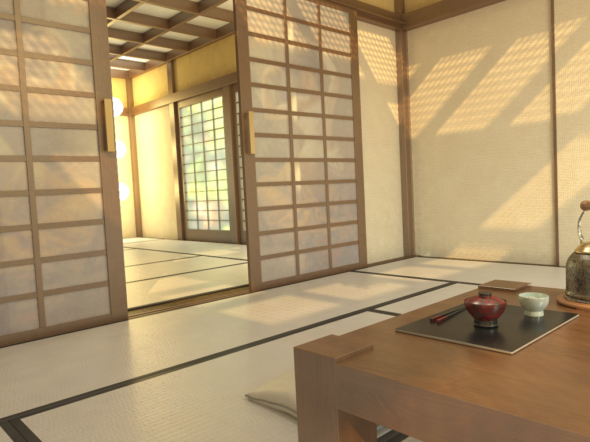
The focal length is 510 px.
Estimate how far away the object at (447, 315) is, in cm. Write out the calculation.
Endpoints: (429, 321), (465, 308)
Physical size: about 10.6 cm
Size in the image = sqrt((465 - 429)^2 + (321 - 308)^2) = 38 px
Depth = focal length * physical size / size in the image = 510 * 10.6 / 38 = 142.3 cm
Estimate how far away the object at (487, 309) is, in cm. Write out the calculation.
Endpoints: (464, 304), (506, 304)
Physical size: about 10.4 cm
Size in the image = 506 - 464 = 42 px
Depth = focal length * physical size / size in the image = 510 * 10.4 / 42 = 126.3 cm
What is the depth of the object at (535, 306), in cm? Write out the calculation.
Endpoints: (519, 301), (549, 301)
Physical size: about 8.0 cm
Size in the image = 549 - 519 = 30 px
Depth = focal length * physical size / size in the image = 510 * 8.0 / 30 = 136.0 cm
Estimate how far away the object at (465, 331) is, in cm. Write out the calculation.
Endpoints: (396, 330), (578, 315)
Physical size: about 47.2 cm
Size in the image = sqrt((578 - 396)^2 + (330 - 315)^2) = 183 px
Depth = focal length * physical size / size in the image = 510 * 47.2 / 183 = 131.5 cm
